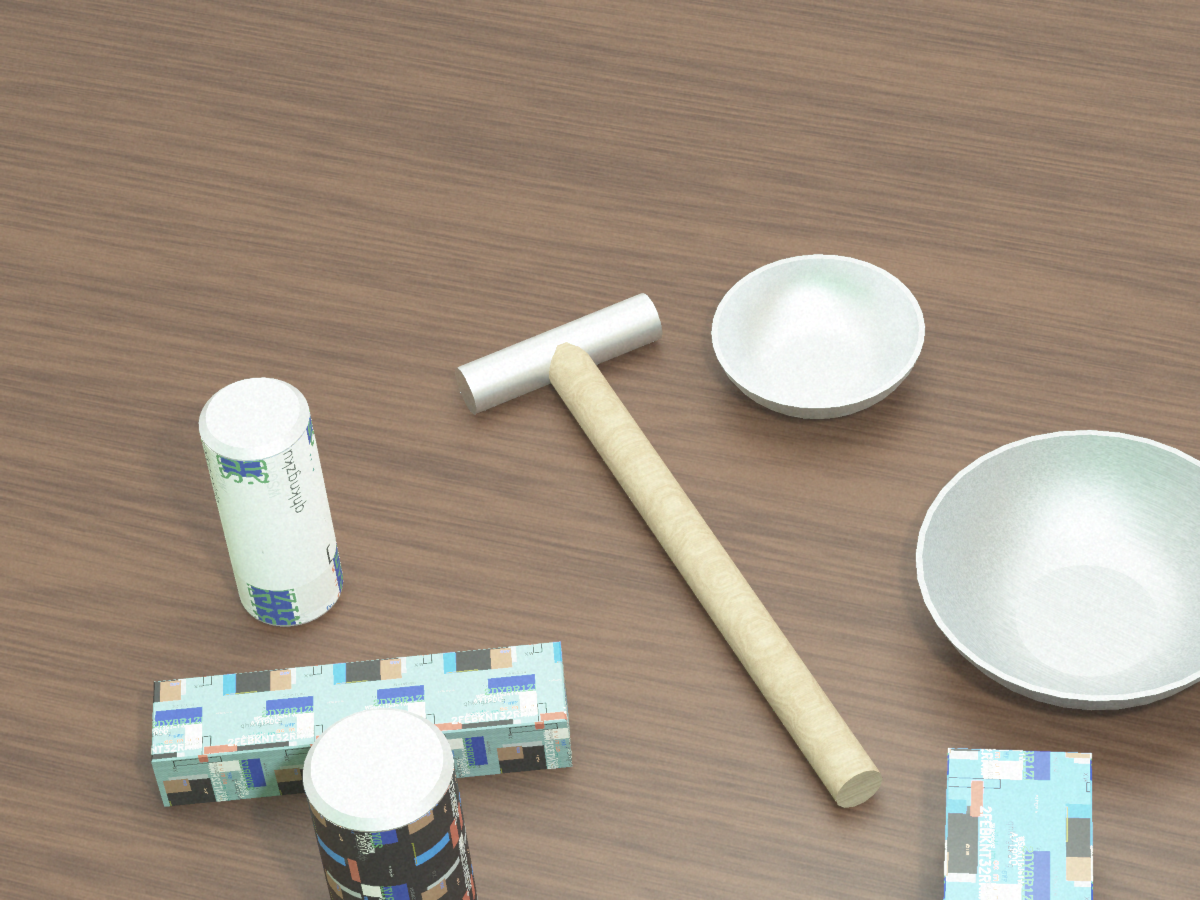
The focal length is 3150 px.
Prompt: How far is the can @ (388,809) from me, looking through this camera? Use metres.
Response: 1.35

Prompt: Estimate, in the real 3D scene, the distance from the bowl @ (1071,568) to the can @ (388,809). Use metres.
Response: 0.40

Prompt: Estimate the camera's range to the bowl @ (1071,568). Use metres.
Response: 1.57

